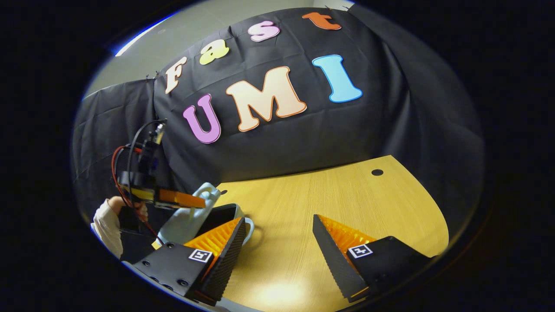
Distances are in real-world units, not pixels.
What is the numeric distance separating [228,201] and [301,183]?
0.407 metres

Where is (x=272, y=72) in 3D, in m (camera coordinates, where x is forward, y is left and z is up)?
(0.591, 0.023, 0.525)

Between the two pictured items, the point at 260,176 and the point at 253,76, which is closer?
the point at 253,76

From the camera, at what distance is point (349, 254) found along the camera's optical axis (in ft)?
0.209

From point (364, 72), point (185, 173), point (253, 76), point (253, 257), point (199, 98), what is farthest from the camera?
point (185, 173)

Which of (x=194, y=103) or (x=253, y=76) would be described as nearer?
(x=253, y=76)

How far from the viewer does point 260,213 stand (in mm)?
528

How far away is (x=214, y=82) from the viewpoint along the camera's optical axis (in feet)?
2.207

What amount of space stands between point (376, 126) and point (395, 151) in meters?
0.189

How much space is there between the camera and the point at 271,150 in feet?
2.427

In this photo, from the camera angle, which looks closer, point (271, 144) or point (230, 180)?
point (271, 144)

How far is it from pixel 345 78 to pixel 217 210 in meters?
0.903

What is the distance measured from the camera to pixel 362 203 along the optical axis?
0.378 m

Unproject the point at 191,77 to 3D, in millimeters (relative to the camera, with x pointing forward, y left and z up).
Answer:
(681, 617, 679)

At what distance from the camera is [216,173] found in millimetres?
910

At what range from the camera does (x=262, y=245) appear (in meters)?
0.358

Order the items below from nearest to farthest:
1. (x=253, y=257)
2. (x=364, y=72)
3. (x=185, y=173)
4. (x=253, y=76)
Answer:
(x=253, y=257), (x=364, y=72), (x=253, y=76), (x=185, y=173)

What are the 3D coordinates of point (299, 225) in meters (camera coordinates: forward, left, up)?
(0.402, -0.073, -0.234)

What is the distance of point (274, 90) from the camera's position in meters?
0.624

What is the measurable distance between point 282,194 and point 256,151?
0.309m

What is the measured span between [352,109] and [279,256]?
710mm

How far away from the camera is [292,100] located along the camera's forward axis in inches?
24.36

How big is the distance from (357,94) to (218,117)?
2.519ft
